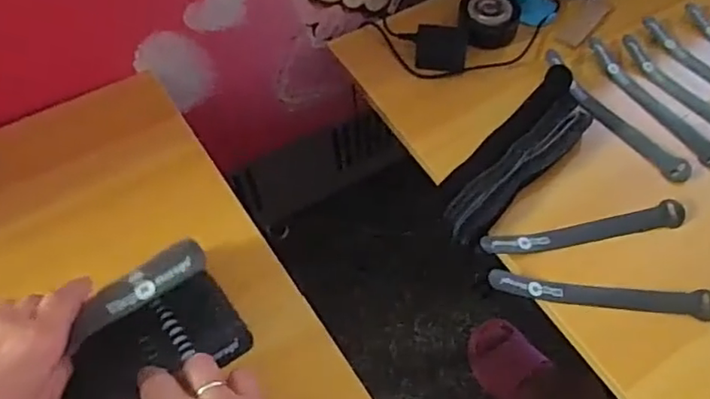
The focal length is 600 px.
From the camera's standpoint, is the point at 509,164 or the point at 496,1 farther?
the point at 496,1

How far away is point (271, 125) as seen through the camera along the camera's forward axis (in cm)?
80.4

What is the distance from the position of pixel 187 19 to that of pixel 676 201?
1.632ft

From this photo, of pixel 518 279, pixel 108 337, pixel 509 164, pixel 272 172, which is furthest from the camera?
pixel 272 172

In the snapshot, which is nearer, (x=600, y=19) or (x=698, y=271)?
(x=698, y=271)

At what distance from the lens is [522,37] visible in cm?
67.4

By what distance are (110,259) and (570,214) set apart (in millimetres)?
406

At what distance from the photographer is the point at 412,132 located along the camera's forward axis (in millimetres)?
612

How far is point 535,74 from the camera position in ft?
2.06

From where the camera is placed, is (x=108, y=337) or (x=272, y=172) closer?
(x=108, y=337)

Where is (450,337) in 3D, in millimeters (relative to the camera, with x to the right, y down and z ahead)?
(171, 244, 1034)

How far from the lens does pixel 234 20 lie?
2.082ft

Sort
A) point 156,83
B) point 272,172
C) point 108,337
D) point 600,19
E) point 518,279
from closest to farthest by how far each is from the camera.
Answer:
point 108,337, point 518,279, point 156,83, point 600,19, point 272,172

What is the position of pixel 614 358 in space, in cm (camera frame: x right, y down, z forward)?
(21.0, 12.9, 45.9)

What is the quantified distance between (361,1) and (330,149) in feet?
1.08

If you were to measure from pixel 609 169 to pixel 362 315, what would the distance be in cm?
59.5

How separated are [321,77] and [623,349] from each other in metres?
0.48

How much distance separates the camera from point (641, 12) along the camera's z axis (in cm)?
69.2

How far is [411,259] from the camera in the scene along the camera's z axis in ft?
3.42

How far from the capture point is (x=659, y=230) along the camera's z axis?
1.736 ft

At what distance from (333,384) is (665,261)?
0.32 m

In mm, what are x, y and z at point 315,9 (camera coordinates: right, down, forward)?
(-40, -207, 671)

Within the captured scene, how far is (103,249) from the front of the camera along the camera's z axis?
21.06 inches
